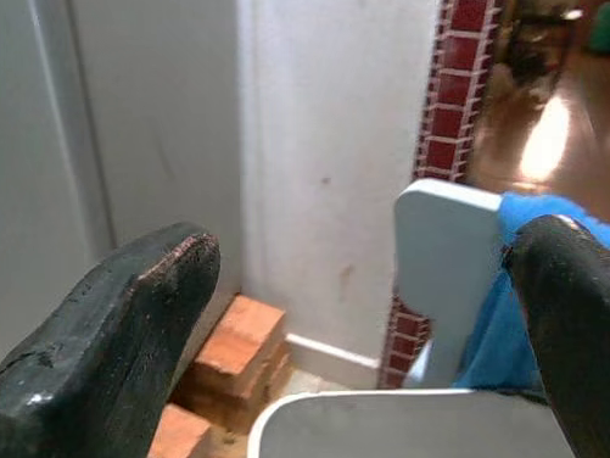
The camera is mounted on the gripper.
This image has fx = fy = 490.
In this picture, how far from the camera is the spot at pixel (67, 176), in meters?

0.486

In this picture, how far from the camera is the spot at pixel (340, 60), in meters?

0.762

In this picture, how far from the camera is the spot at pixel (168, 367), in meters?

0.082

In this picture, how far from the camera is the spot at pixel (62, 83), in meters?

0.459

